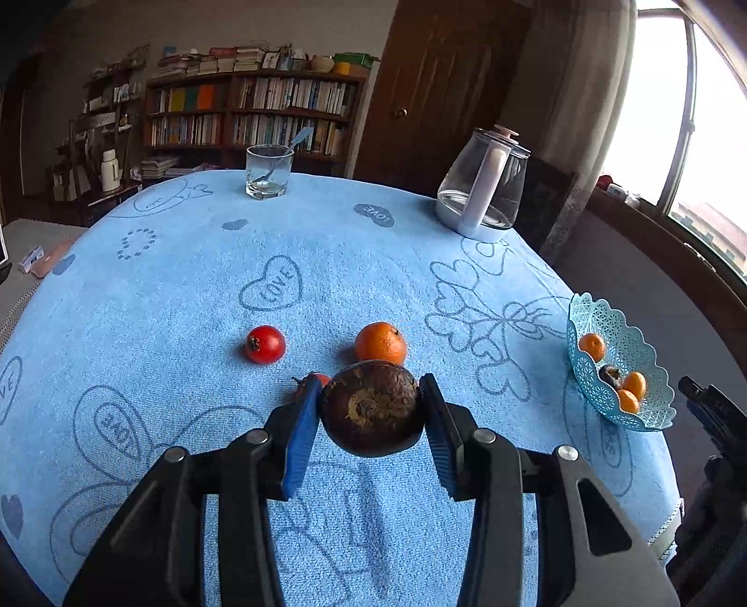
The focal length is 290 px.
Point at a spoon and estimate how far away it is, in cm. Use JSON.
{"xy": [301, 137], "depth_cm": 34.1}
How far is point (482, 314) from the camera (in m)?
0.302
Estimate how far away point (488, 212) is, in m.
0.440
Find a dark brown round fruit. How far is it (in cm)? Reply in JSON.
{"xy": [371, 406], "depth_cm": 9.7}
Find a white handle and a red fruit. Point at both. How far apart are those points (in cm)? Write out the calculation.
White handle: pixel (483, 187), depth ≈ 36.2 cm
Red fruit: pixel (265, 344), depth ≈ 18.5 cm
Difference in the image plane ≈ 30.6 cm
Depth difference = 36.2 - 18.5 = 17.7 cm
Total distance = sqrt(difference in the image plane^2 + depth difference^2) = sqrt(30.6^2 + 17.7^2) = 35.4 cm
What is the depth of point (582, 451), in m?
0.186
